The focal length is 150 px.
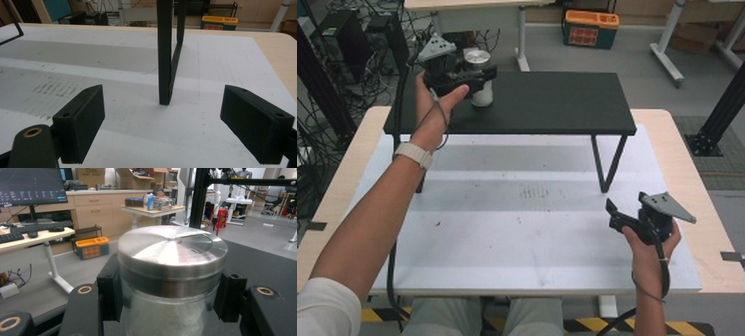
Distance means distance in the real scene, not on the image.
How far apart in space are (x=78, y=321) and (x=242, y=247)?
14.78 inches

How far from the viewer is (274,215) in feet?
15.477

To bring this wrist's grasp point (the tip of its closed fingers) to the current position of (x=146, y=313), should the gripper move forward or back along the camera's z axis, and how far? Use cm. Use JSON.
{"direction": "back", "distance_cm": 4.2}

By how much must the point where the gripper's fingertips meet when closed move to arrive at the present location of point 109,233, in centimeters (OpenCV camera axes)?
(-63.7, -31.2, 231.1)

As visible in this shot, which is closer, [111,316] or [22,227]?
[111,316]

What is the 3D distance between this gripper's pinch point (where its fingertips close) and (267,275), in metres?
0.229

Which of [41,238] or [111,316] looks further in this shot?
[41,238]

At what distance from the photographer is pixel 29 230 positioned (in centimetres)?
108.9

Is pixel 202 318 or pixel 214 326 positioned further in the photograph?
pixel 214 326

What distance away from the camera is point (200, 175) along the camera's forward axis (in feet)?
3.851

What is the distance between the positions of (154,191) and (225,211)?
167.2 cm

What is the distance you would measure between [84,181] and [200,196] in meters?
1.643

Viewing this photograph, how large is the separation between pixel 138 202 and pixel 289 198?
4951mm

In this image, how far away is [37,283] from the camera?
1557 millimetres

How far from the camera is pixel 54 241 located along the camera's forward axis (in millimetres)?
2012

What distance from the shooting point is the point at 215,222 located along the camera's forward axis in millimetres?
2634

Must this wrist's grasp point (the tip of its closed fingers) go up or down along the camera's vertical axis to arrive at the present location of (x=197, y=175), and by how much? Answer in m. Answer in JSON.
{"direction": "up", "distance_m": 0.613}

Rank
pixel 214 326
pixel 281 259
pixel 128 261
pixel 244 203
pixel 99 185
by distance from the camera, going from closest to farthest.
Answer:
1. pixel 128 261
2. pixel 214 326
3. pixel 281 259
4. pixel 99 185
5. pixel 244 203

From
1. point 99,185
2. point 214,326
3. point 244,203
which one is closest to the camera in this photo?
point 214,326

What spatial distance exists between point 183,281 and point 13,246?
1167 millimetres

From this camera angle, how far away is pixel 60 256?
2.041 meters

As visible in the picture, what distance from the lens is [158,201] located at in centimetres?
182.3

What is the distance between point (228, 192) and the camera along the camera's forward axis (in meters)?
3.913

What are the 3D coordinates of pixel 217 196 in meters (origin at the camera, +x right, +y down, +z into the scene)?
(1.096, -0.901, 2.422)

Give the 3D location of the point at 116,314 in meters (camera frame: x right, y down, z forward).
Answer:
(-0.017, 0.032, 0.077)

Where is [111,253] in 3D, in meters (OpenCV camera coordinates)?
(-0.523, 0.017, 2.140)

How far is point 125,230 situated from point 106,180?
846 millimetres
